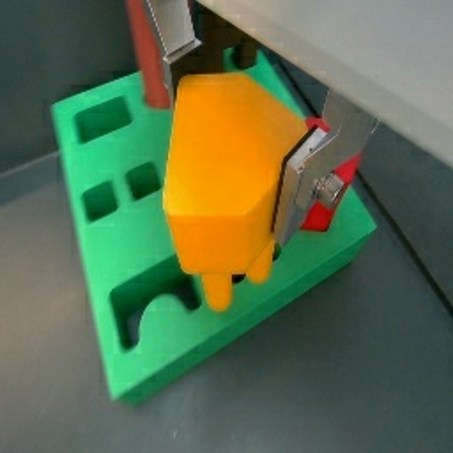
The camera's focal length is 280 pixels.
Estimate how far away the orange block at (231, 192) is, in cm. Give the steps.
True size ≈ 4.5 cm
Edge pixels: (166, 175), (273, 203)
Size in pixels = sqrt((273 - 166)^2 + (203 - 175)^2) = 111 px
Distance from the camera = focal length * true size / size in pixels = 280 * 4.5 / 111 = 11.4 cm
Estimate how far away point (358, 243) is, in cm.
23.8
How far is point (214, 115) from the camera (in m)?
0.127
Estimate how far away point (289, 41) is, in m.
0.076
